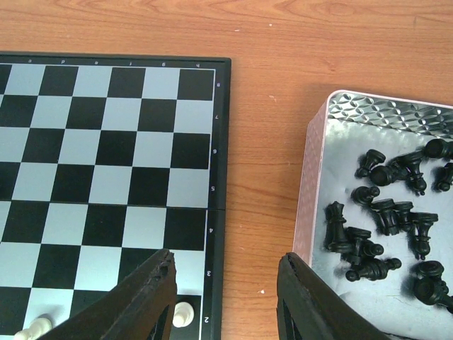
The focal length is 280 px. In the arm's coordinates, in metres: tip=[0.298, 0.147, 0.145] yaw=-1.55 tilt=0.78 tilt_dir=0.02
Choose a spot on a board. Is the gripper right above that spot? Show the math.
Board: pixel (114, 141)
Going straight down, the gripper lands at: (231, 257)
Gap right in the image ≈ -0.100 m
Gap up in the image ≈ 0.095 m
Image right, in the arm's axes = (cos(yaw), sin(yaw)) = (cos(-1.55), sin(-1.55)) = (0.021, -1.000)
Image up, in the arm's axes = (-sin(yaw), cos(yaw)) = (1.000, 0.021)
Move = gap right × image right + gap up × image up = -0.100 × (0.021, -1.000) + 0.095 × (1.000, 0.021) = (0.093, 0.102) m
Goal = tip + move = (0.298, 0.147) + (0.093, 0.102) = (0.391, 0.249) m
Distance to move = √(0.093² + 0.102²) = 0.138 m
Lined up (within 0.02 m)? 0.138 ≥ 0.02, so no
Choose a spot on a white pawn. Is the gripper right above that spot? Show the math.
White pawn: pixel (41, 325)
Going straight down, the gripper lands at: (231, 257)
Gap right in the image ≈ -0.134 m
Gap up in the image ≈ -0.045 m
Image right, in the arm's axes = (cos(yaw), sin(yaw)) = (cos(-1.55), sin(-1.55)) = (0.021, -1.000)
Image up, in the arm's axes = (-sin(yaw), cos(yaw)) = (1.000, 0.021)
Move = gap right × image right + gap up × image up = -0.134 × (0.021, -1.000) + (-0.045) × (1.000, 0.021) = (-0.048, 0.133) m
Goal = tip + move = (0.298, 0.147) + (-0.048, 0.133) = (0.250, 0.280) m
Distance to move = √((-0.048)² + 0.133²) = 0.141 m
Lined up (within 0.02 m)? 0.141 ≥ 0.02, so no
